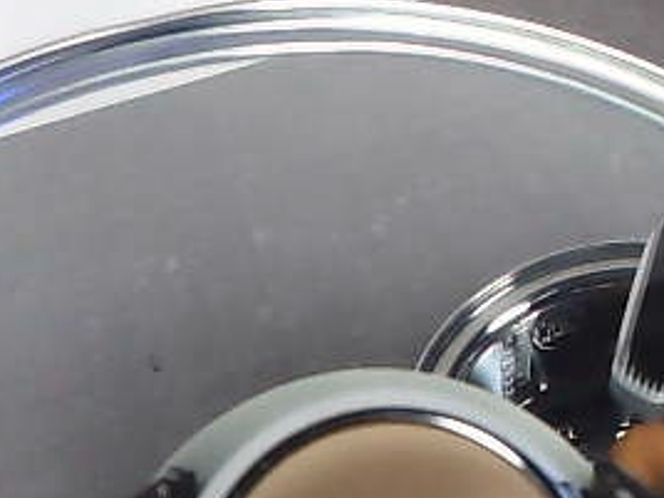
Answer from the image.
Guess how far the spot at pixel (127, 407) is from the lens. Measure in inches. 26.3 in
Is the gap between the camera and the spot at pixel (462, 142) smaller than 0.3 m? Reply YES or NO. NO
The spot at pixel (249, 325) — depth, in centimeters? 67.4 cm
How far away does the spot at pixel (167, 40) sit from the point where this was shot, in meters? 0.209 m
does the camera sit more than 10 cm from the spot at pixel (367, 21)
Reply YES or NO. YES
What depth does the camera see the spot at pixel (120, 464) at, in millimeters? 672 mm
